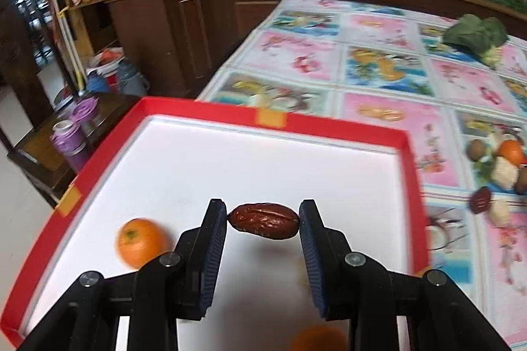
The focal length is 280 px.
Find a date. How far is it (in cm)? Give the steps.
Position in the image: (264, 219)
Endpoints: (260, 236), (267, 203)
Span in the image = sqrt((267 - 260)**2 + (236 - 203)**2) = 34 px
True span ~ 1.5 cm
Depth = focal length * true span / span in the image = 280 * 1.5 / 34 = 12.4 cm
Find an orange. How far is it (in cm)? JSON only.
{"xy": [142, 239], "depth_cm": 14.9}
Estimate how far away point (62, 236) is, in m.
0.166
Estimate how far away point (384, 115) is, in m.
0.289
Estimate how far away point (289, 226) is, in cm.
11.2
